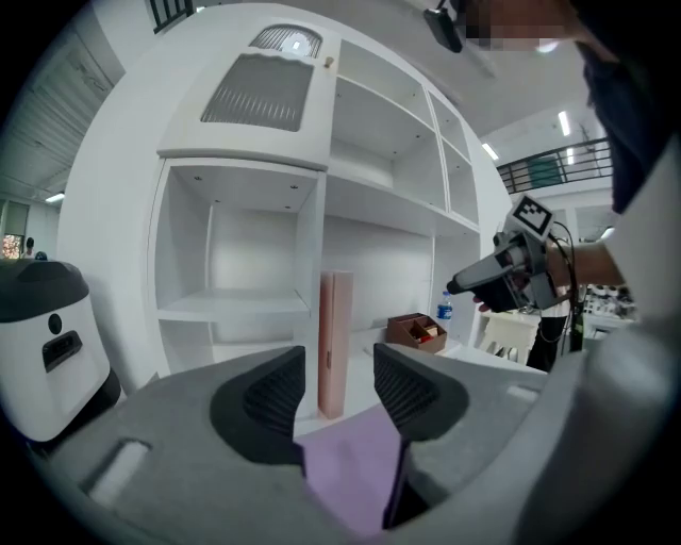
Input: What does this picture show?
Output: It shows a gripper's view of a large white shelving unit, with a few items around it and another hand-held gripper on the right.
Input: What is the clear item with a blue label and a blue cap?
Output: It is a plastic water bottle.
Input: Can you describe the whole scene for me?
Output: A tall white cabinet with open shelves and a ribbed-panel door fills the middle of an indoor space with bright ceiling lights. A white and black machine stands on the left, and on the right someone holds a gripper device with a black and white marker on it. The jaws of the camera's own gripper are in the foreground, near a tall pink object and a flat purple surface.
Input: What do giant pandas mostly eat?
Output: Giant pandas mostly eat bamboo.
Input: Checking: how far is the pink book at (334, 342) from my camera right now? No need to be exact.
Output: That's 271 mm.
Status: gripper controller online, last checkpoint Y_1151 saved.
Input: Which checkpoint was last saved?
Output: The last saved checkpoint was Y_1151.
